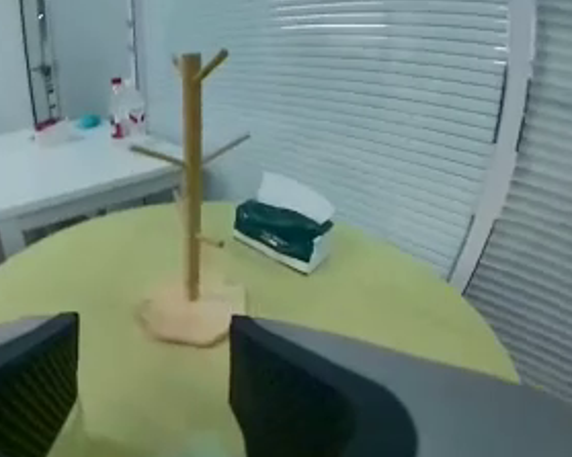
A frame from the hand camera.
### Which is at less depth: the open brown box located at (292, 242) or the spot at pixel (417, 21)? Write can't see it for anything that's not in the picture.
can't see it

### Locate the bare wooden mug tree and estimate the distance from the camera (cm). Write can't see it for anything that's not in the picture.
(191, 199), 34.8 cm

